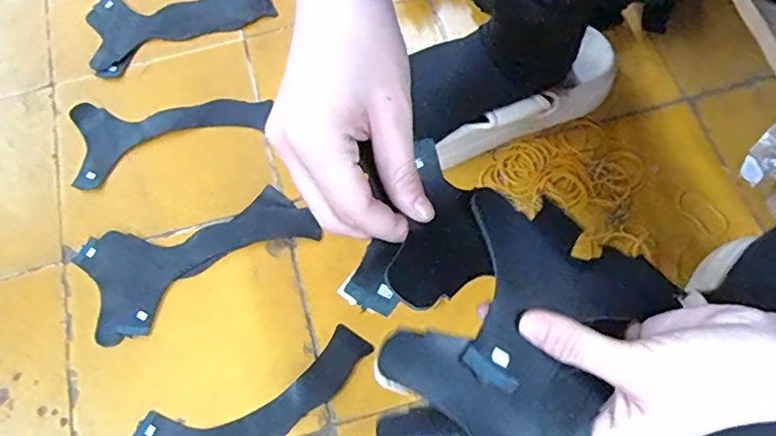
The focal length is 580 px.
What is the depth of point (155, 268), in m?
0.52
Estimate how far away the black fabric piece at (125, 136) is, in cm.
56.7
